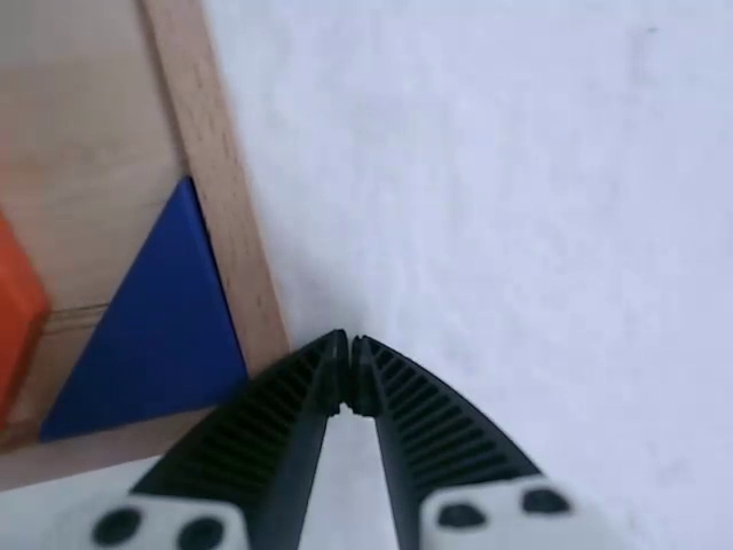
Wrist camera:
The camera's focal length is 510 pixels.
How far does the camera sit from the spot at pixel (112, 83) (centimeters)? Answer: 10.2cm
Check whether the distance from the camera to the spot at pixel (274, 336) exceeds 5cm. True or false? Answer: true
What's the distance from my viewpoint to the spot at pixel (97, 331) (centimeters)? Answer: 10.8cm
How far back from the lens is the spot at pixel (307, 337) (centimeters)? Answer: 12.1cm
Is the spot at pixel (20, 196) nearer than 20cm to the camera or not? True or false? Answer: true
